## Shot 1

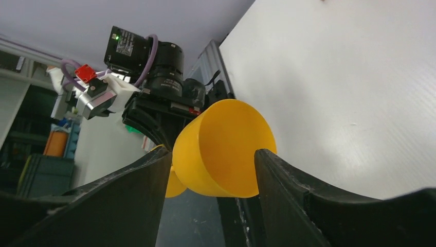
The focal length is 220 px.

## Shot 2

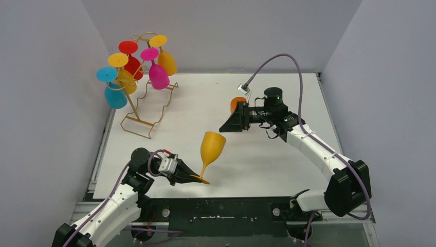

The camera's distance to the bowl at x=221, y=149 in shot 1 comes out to 18.5 centimeters.
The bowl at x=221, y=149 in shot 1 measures 9.6 centimeters across.
